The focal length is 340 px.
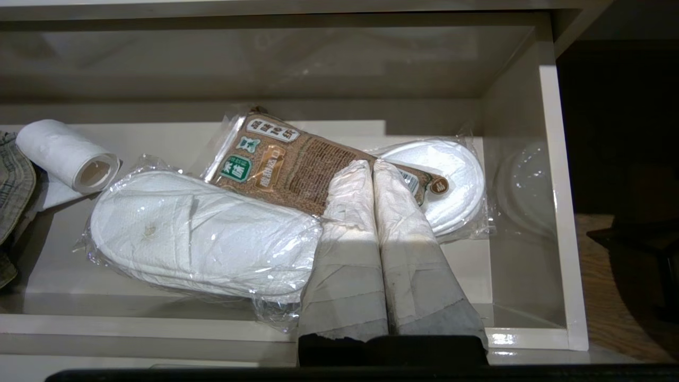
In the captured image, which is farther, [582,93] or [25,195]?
[582,93]

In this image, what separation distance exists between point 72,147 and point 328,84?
32.4cm

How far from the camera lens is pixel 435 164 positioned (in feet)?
1.305

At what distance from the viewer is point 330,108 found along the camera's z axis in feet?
1.523

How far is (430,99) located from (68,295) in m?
0.526

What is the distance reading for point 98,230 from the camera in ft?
1.175

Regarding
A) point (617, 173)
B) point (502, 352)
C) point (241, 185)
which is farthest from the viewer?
point (617, 173)

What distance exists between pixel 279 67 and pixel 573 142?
791 mm

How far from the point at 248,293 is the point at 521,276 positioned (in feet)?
0.888

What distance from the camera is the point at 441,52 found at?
0.343 meters

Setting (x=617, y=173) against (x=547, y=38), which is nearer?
(x=547, y=38)

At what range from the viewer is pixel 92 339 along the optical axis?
272 millimetres

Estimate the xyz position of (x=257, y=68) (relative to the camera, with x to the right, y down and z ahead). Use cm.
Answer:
(-9.5, -14.2, 38.3)

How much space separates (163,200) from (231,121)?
0.523 ft

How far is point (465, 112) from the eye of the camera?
0.452m

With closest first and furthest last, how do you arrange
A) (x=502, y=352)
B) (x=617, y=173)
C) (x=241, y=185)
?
(x=502, y=352), (x=241, y=185), (x=617, y=173)

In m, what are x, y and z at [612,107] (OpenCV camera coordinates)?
(0.681, -0.220, 0.857)

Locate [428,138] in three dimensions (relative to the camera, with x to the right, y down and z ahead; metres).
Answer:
(0.113, -0.074, 0.449)

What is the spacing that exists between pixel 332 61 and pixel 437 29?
0.114 m

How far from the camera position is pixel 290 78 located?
40.7cm

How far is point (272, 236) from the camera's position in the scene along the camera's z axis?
318 millimetres

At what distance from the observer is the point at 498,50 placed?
337 mm
